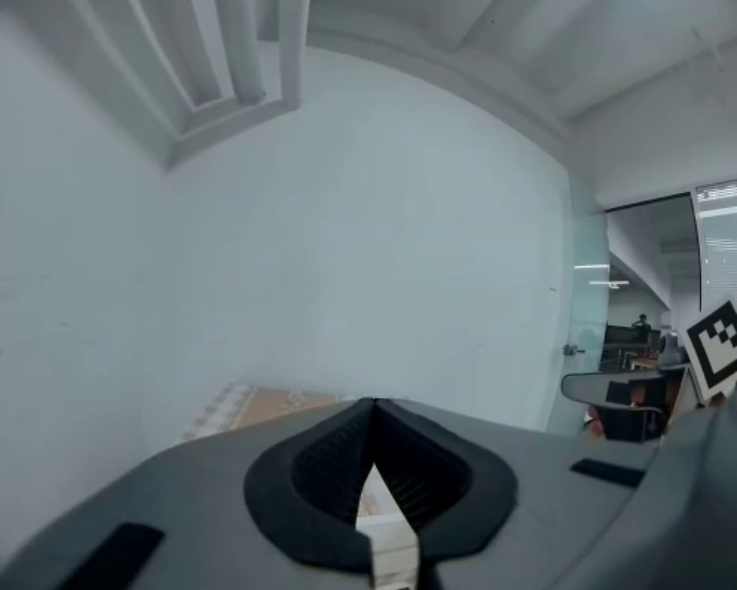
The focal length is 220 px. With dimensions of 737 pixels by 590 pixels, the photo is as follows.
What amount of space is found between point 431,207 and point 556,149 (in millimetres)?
1585

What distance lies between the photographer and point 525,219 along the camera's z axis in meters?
1.23

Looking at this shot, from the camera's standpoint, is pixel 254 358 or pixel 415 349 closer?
pixel 254 358

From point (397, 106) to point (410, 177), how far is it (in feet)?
1.45

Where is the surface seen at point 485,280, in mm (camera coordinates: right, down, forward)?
(636, -79, 1137)

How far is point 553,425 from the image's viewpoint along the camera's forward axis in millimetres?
1198

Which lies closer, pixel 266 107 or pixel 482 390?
pixel 266 107

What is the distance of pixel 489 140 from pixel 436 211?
725 mm

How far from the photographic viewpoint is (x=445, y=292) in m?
1.07

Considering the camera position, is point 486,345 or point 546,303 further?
point 546,303

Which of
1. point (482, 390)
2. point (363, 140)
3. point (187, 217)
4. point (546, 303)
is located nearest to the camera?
point (187, 217)

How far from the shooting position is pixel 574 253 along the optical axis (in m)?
1.39

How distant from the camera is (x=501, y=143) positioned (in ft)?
3.86

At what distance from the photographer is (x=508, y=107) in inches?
48.22

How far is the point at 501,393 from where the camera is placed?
1.19 meters

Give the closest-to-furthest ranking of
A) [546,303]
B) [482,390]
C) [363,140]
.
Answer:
[363,140]
[482,390]
[546,303]

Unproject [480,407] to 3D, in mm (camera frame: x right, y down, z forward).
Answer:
(644, 658, 1139)

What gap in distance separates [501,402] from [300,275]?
1.35 metres

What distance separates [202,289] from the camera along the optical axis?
781 millimetres

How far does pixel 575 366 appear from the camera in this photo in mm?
1248

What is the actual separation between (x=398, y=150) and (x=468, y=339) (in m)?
1.03

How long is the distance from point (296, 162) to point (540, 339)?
1771 millimetres

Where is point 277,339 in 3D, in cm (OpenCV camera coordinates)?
(-36.7, 18.0, 86.0)
